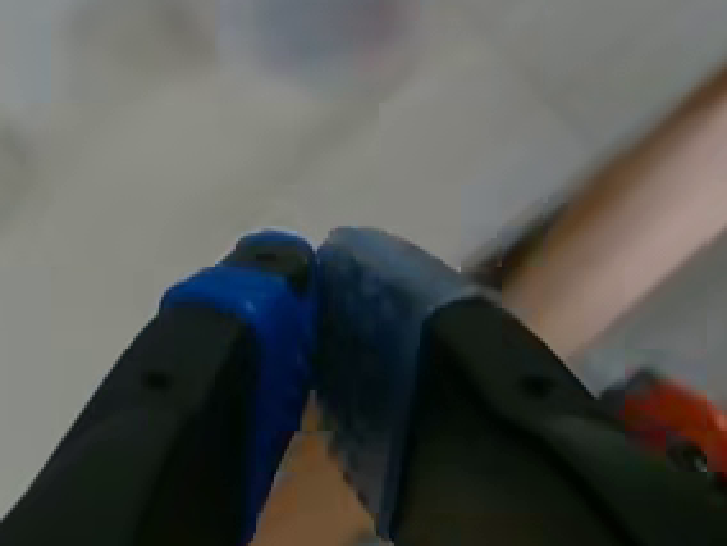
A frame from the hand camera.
From where this photo was taken, how far away is point 103,93? Reply in plain English.
=> Close to 0.291 m.
From where this photo was taken, how far away is point 134,162? Reply in plain English.
=> Close to 0.286 m.
From where this photo was taken, how far away is point 451,142? Reply in plain English.
=> Close to 0.297 m.
